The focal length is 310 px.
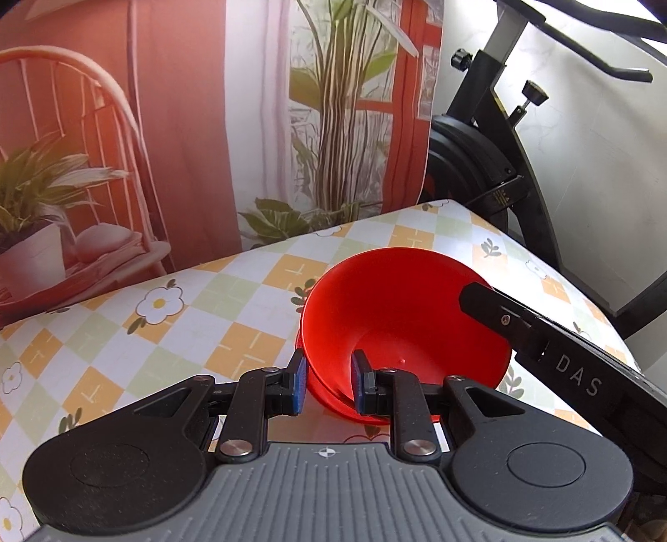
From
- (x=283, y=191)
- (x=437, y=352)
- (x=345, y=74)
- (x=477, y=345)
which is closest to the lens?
(x=477, y=345)

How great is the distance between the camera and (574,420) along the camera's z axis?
222mm

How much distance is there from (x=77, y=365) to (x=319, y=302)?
0.267 m

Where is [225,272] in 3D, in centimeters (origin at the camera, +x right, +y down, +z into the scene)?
(-11.5, -1.1, 34.2)

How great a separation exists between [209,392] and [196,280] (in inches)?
10.55

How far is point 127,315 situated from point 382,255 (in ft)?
0.891

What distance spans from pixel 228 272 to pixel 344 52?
348 mm

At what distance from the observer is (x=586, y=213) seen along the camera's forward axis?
2.098 ft

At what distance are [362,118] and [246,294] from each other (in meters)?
0.345

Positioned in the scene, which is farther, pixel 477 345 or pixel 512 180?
pixel 512 180

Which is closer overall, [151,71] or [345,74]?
[151,71]

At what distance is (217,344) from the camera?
0.274 meters

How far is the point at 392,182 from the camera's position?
584mm

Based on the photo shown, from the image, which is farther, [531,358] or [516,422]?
[531,358]

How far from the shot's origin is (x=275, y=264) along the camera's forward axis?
0.354m

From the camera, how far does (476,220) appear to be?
0.448 meters

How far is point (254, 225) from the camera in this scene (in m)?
0.489

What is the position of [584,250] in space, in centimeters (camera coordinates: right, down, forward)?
(75.8, -9.3, 68.6)

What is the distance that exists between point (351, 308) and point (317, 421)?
102 millimetres

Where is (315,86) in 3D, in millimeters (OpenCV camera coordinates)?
(-17, -282, 386)

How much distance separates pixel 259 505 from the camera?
4.3cm

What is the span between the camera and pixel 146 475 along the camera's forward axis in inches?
1.77

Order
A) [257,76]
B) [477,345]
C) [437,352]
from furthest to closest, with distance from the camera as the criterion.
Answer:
1. [257,76]
2. [437,352]
3. [477,345]
